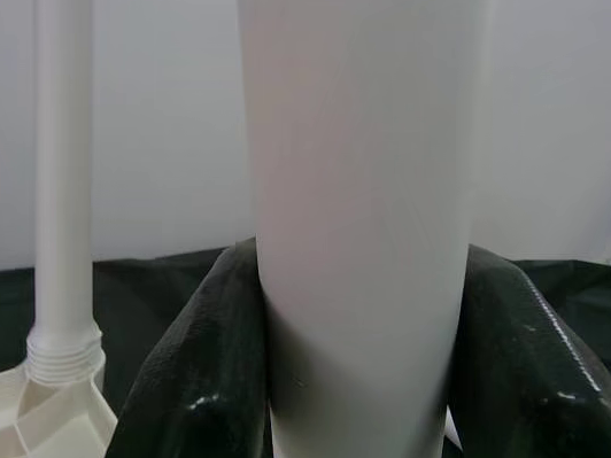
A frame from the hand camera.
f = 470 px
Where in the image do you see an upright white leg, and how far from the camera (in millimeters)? (361, 187), 60 millimetres
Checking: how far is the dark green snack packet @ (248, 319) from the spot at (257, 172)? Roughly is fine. I don't see the dark green snack packet anywhere in the frame.
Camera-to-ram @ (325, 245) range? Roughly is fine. This photo doesn't show any ram.
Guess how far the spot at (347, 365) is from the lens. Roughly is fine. ~67 millimetres
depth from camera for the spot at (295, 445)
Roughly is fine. ~78 millimetres
